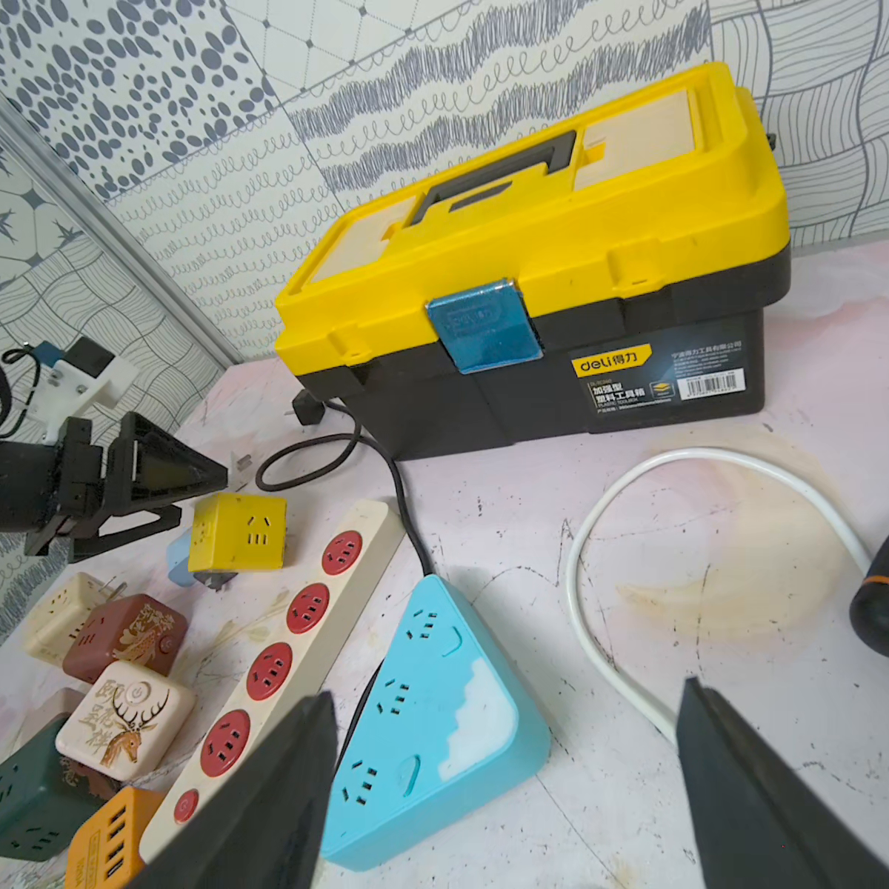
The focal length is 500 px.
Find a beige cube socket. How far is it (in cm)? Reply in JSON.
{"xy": [120, 730], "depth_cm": 33.7}
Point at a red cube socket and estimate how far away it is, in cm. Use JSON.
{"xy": [135, 631], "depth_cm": 41.8}
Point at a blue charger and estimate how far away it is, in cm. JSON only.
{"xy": [451, 733], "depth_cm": 25.9}
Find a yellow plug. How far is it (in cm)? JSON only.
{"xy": [238, 523], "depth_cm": 42.2}
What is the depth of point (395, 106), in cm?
49.6
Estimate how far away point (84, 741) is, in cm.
32.9
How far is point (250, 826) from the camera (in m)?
0.068
